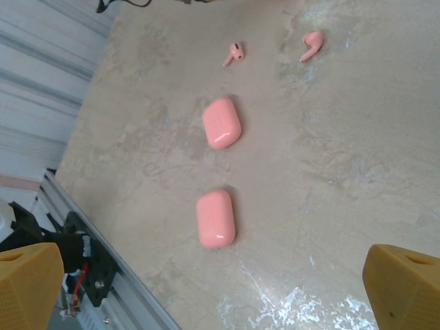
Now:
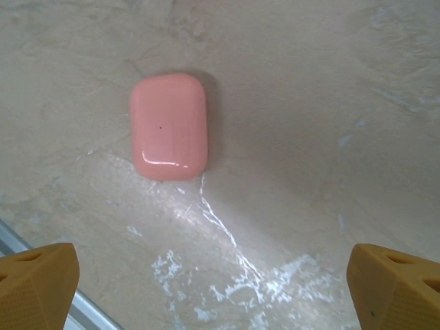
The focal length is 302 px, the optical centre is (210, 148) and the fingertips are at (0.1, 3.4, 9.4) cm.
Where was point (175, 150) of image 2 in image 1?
[215, 228]
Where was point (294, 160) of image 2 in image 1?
[280, 226]
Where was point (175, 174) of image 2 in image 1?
[219, 242]
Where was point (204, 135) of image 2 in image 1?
[230, 219]
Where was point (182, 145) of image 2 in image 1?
[219, 225]
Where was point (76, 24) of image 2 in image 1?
[177, 176]
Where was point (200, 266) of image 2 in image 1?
[241, 304]
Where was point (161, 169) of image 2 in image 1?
[211, 241]
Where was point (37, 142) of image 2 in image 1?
[162, 239]
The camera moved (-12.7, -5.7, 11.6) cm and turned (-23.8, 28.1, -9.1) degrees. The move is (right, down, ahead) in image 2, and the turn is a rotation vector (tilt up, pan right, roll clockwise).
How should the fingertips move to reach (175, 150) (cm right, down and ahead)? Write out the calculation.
Match in image 1: (215, 228)
Lens distortion: small
Corrected for the turn = (215, 228) rotated by (23.8, -28.1, 9.1) degrees = (51, 87)
Parallax in x = 51 − 175 = -124 px
Pixels from centre = 51 − 210 = -159 px
Depth = (focal length × move right − pixels from centre × move ahead) / parallax = (302 × (-12.7) − (-159) × 11.6) / (-124) = (-3835.4 − (-1844.4)) / (-124) = -1991 / (-124) = 16.1 cm
Right of the camera = (x − centre x) × depth / focal length = (175 − 210) × 16.1 / 302 = -1.9 cm
Down from the camera = (y − centre y) × depth / focal length = (150 − 148) × 16.1 / 302 = 0.1 cm
From the fingertips = (right, down, depth) − fingertips = (-1.9, 0.1, 16.1) − (0.1, 3.4, 9.4) = (-2.0, -3.3, 6.7) cm
Is that point where the fingertips would close? no
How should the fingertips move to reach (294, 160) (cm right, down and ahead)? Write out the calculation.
Match in image 1: (280, 226)
Lens distortion: small
Corrected for the turn = (280, 226) rotated by (23.8, -28.1, 9.1) degrees = (124, 94)
Parallax in x = 124 − 294 = -170 px
Pixels from centre = 124 − 210 = -86 px
Depth = (focal length × move right − pixels from centre × move ahead) / parallax = (302 × (-12.7) − (-86) × 11.6) / (-170) = (-3835.4 − (-997.6)) / (-170) = -2837.8 / (-170) = 16.7 cm
Right of the camera = (x − centre x) × depth / focal length = (294 − 210) × 16.7 / 302 = 4.6 cm
Down from the camera = (y − centre y) × depth / focal length = (160 − 148) × 16.7 / 302 = 0.7 cm
From the fingertips = (right, down, depth) − fingertips = (4.6, 0.7, 16.7) − (0.1, 3.4, 9.4) = (4.5, -2.7, 7.3) cm
Is that point where the fingertips would close? no
